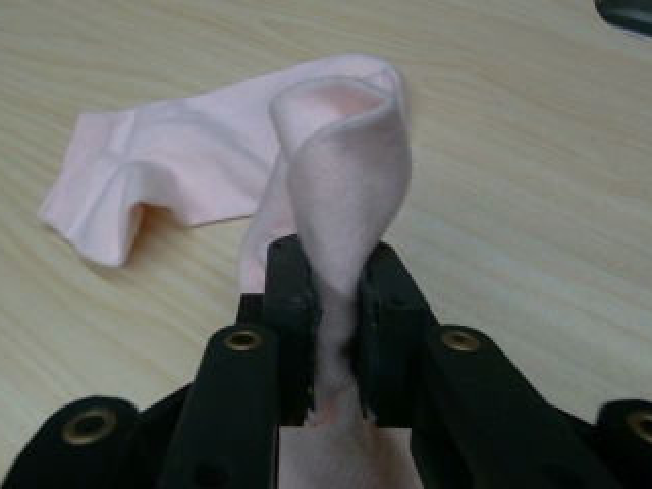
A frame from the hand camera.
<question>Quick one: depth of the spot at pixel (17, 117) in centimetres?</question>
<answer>24.1 cm</answer>
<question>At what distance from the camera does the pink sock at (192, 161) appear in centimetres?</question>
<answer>20.4 cm</answer>
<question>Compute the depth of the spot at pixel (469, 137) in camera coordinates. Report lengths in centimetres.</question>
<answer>20.2 cm</answer>
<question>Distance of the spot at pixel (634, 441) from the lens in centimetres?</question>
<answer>5.7 cm</answer>
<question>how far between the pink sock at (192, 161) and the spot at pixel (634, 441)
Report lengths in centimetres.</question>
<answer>18.8 cm</answer>
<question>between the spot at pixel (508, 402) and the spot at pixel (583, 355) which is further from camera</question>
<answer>the spot at pixel (583, 355)</answer>
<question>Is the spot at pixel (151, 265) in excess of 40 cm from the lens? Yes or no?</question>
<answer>no</answer>
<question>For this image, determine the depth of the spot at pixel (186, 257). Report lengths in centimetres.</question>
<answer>19.4 cm</answer>
